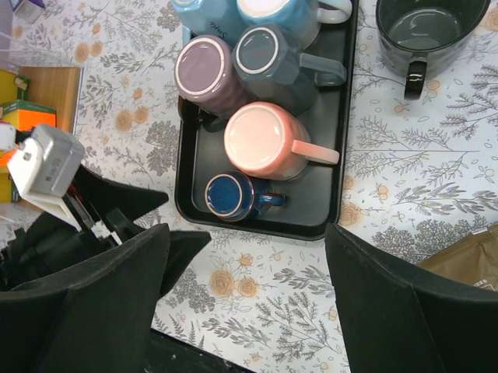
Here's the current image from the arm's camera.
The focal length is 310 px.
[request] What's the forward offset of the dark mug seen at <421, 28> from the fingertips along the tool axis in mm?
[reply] 279 mm
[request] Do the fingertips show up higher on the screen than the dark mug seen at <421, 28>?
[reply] no
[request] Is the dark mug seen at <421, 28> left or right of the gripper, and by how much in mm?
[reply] right 194 mm
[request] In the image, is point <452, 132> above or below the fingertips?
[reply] above
